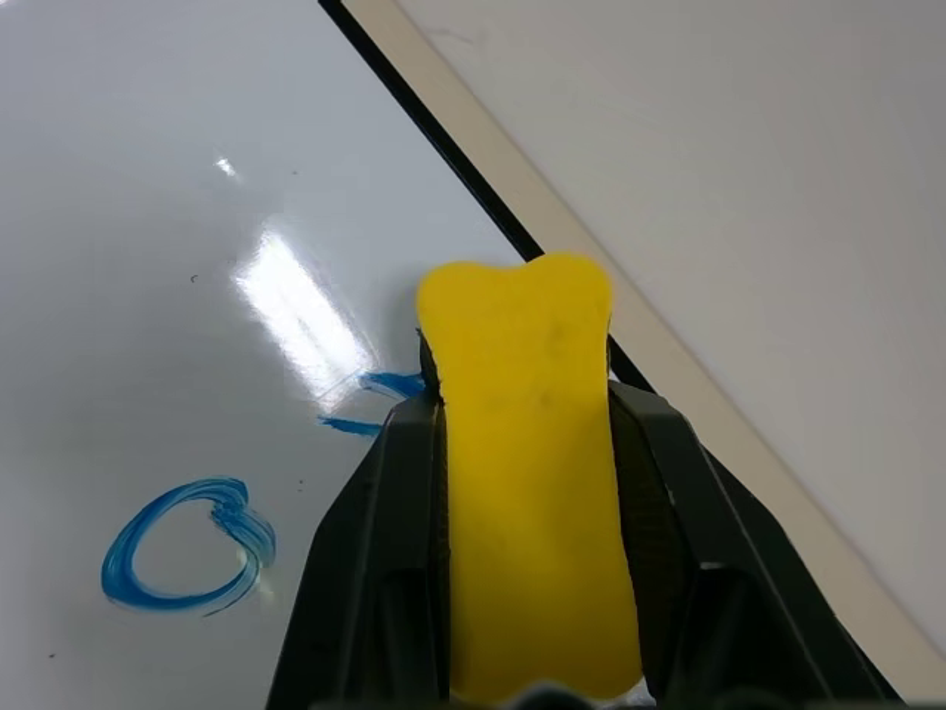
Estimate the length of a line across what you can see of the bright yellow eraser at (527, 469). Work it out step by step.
Physical span ≈ 6.2 cm
Edge pixels: (511, 268), (545, 680)
Apparent span = √((545 − 511)² + (680 − 268)²) = 413 px
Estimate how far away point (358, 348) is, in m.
0.110
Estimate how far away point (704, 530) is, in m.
0.064
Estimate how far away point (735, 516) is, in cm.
6.6
